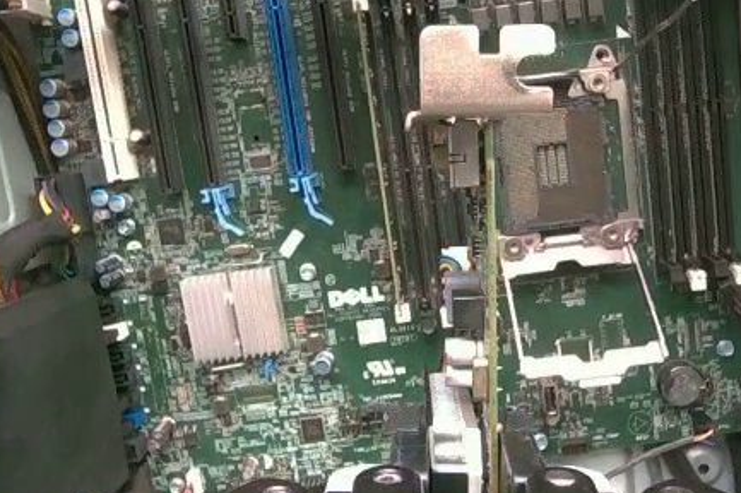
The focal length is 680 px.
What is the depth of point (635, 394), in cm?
32.9
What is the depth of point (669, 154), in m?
0.312
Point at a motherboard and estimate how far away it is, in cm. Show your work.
Location: (250, 45)
Opposite edges: (89, 203), (740, 110)
Size in pixels = sqrt((740 - 89)^2 + (203 - 110)^2) = 658 px
Actual size: about 30.4 cm
Distance from the camera = focal length * actual size / size in pixels = 680 * 30.4 / 658 = 31.4 cm
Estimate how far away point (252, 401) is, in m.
0.328
